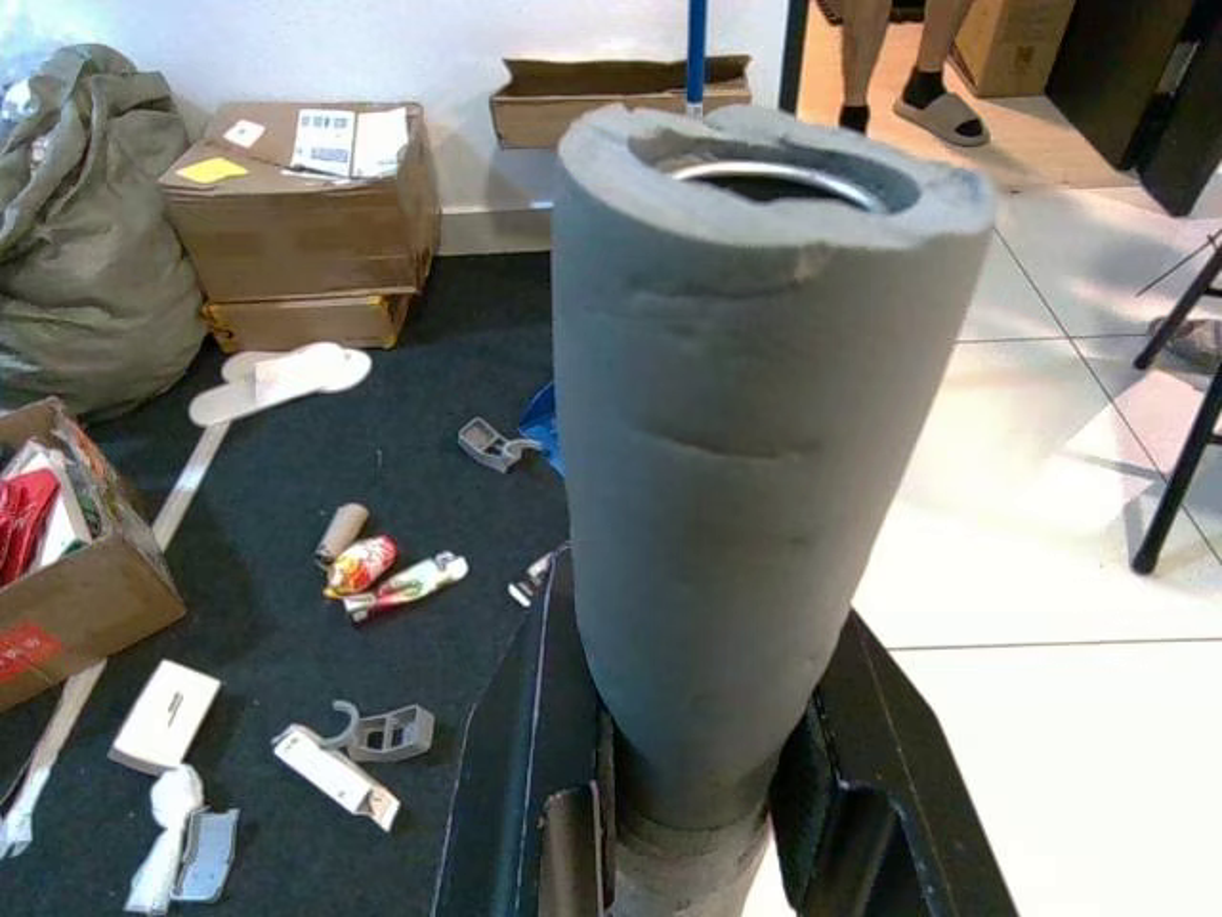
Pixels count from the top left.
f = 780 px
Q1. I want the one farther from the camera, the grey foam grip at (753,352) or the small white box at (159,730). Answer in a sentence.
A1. That would be the small white box.

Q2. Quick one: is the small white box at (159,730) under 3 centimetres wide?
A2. No

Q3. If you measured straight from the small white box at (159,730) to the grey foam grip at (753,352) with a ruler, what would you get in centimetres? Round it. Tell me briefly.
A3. Close to 100 centimetres.

